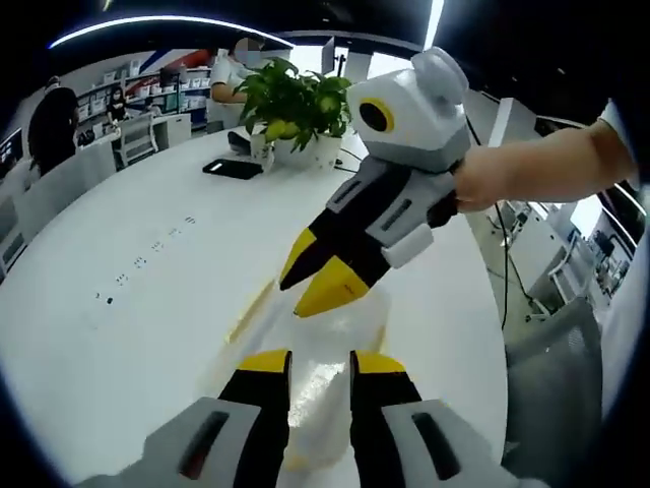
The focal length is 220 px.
the surface at (x=478, y=111) or the surface at (x=460, y=289) in front ... The surface at (x=460, y=289).
additional distance the surface at (x=296, y=93) beyond the surface at (x=233, y=230) ... 79 millimetres.
the surface at (x=404, y=275) depth ... 324 millimetres.
distance camera to the surface at (x=190, y=308) ... 218 millimetres.
the surface at (x=375, y=346) depth (from camera) ... 226 millimetres.
